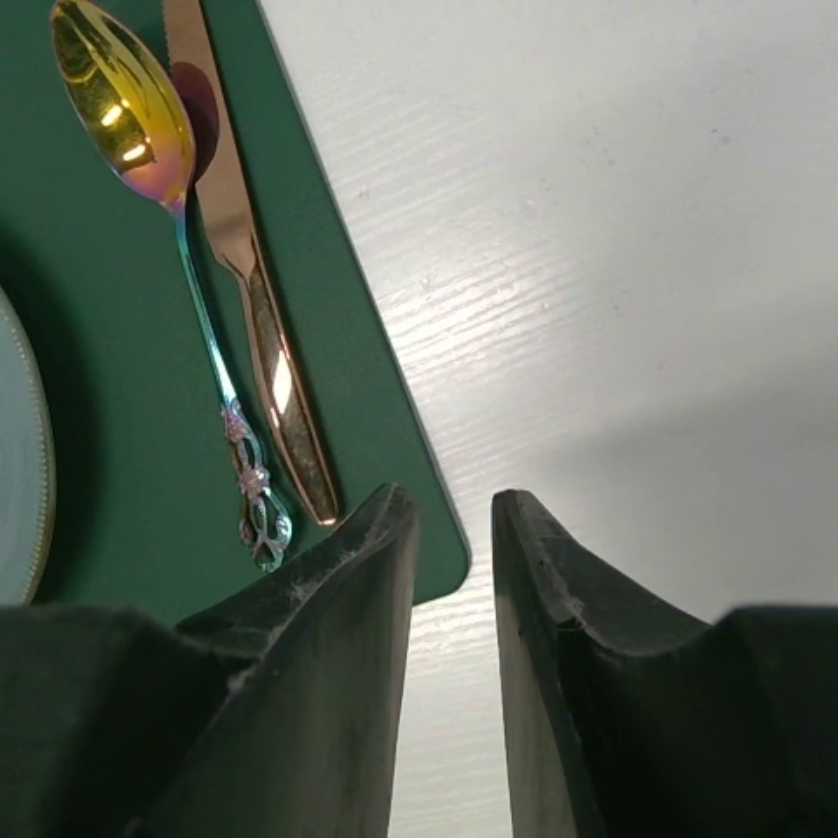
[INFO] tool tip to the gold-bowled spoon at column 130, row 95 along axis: 14 centimetres
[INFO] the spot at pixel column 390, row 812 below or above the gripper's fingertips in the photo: below
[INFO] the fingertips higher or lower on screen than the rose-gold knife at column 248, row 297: lower
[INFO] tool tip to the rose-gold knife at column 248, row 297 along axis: 11 centimetres
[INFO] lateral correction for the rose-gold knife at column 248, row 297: left: 7 centimetres
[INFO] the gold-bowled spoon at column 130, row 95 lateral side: left
